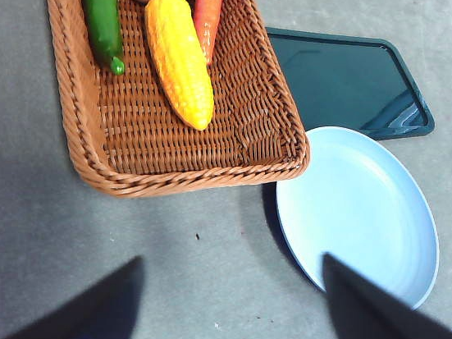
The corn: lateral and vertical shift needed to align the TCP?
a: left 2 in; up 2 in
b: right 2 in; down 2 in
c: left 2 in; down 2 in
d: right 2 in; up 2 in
a: left 2 in; up 2 in
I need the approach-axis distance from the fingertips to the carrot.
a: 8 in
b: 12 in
b: 12 in
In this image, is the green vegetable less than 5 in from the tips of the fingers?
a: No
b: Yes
a: No
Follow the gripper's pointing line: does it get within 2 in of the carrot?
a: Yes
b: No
b: No
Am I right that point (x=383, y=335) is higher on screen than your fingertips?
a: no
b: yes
a: no
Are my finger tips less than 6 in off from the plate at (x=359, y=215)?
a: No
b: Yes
a: No
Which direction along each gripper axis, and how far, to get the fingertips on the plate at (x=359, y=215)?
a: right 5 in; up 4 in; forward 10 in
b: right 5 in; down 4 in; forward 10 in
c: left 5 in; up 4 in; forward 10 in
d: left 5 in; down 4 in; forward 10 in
b: right 5 in; down 4 in; forward 10 in
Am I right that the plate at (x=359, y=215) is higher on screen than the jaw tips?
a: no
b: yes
b: yes
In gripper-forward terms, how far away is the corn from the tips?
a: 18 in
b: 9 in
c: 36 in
b: 9 in
